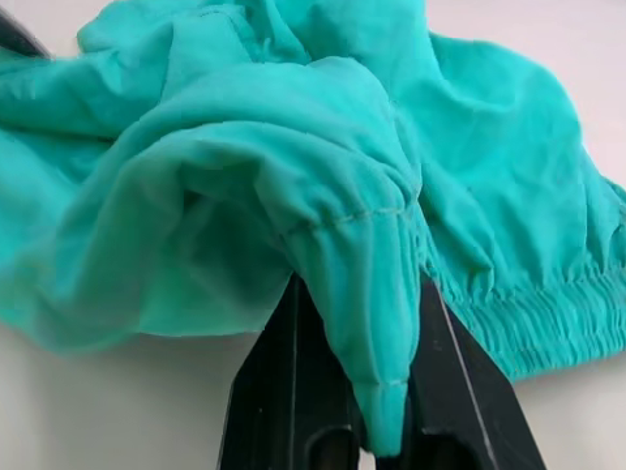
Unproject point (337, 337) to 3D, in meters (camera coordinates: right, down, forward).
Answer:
(0.003, 0.012, 0.061)

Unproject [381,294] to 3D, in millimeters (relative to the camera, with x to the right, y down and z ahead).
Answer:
(8, 7, 61)

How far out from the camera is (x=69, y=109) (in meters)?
0.224

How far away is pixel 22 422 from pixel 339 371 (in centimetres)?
14.6

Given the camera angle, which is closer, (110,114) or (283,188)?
(283,188)

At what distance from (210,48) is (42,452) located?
0.463 feet

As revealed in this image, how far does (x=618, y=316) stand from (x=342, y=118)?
0.482 feet

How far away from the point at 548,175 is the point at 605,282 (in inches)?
1.63

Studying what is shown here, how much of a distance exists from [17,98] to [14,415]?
14.4 centimetres

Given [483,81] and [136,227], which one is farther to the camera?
[483,81]

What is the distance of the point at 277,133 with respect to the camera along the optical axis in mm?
67

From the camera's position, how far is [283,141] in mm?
66

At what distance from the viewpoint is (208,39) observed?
6.97 inches

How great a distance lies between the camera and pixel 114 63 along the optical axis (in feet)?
0.704

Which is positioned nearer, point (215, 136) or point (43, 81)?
point (215, 136)

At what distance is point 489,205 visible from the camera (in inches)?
6.66

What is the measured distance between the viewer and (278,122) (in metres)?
0.071

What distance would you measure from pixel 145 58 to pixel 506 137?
14.3 cm

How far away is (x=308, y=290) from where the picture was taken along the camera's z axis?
66 millimetres

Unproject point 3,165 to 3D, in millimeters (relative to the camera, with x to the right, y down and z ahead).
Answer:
(-130, -29, 213)

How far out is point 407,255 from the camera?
2.51 inches
